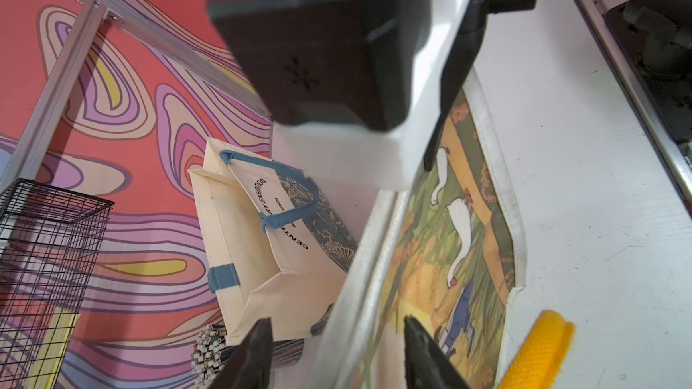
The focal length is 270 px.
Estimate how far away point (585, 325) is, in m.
0.314
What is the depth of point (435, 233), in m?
0.171
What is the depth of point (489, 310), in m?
0.271
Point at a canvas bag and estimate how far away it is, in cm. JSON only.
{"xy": [279, 243], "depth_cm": 34.7}
